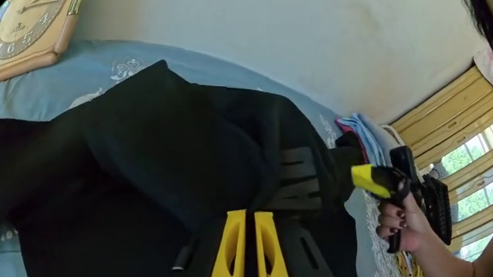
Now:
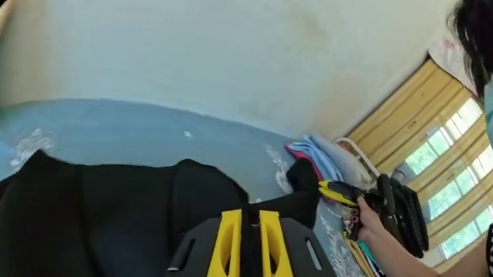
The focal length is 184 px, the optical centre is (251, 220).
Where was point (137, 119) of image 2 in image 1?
[219, 70]
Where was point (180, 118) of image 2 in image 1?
[252, 77]
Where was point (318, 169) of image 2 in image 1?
[363, 144]
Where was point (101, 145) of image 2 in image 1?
[194, 82]
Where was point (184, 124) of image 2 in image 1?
[256, 82]
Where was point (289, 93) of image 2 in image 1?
[343, 73]
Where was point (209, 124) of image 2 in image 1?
[275, 87]
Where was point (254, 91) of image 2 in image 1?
[314, 65]
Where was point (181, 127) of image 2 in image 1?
[254, 84]
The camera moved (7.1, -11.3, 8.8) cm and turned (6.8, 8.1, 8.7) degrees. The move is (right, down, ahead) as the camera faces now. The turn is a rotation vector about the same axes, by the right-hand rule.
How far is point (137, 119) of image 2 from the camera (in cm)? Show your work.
Match in image 1: (219, 70)
Lens distortion: too large to triangulate
Depth by eye ~ 38.5 cm
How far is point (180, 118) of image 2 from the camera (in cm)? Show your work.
Match in image 1: (252, 77)
Lens distortion: too large to triangulate
Depth by eye ~ 49.0 cm
